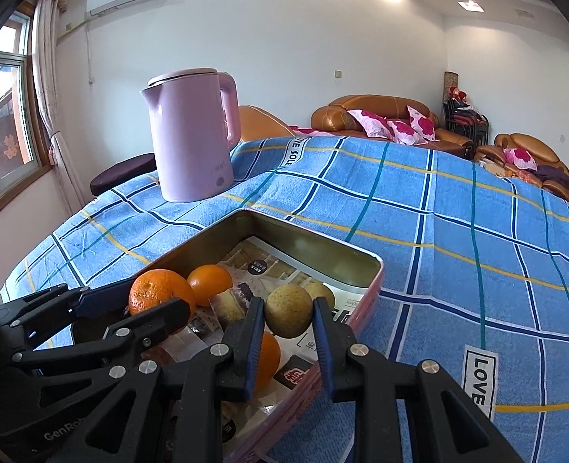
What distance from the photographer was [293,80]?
81.73 inches

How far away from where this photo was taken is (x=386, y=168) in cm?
33.3

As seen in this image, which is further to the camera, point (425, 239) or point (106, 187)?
point (106, 187)

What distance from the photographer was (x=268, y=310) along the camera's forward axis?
110mm

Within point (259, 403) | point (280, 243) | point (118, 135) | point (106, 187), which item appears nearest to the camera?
point (259, 403)

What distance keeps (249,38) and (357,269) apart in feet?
7.945

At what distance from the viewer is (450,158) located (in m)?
0.304

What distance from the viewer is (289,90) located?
2.119 meters

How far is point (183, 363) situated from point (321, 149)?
1.241 ft

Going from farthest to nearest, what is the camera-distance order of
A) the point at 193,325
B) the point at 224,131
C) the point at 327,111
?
the point at 327,111 → the point at 224,131 → the point at 193,325

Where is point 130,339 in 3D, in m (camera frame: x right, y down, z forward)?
(-0.068, 0.047, 0.081)

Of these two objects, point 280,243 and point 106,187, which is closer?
point 280,243

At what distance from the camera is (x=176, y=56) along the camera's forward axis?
59.57 inches

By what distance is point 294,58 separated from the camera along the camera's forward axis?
1.954 meters

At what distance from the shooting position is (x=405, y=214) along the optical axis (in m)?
0.279

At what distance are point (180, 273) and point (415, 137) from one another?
2.585 m

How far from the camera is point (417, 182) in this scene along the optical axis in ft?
1.008

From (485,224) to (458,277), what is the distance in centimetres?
13.3

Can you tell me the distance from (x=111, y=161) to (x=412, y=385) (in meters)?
2.390

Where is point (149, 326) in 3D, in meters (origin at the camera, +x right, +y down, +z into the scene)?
(-0.067, 0.046, 0.097)

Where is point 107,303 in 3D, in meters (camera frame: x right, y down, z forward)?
(-0.118, 0.046, 0.121)

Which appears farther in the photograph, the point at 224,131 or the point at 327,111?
the point at 327,111

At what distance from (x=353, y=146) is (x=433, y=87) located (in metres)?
3.977
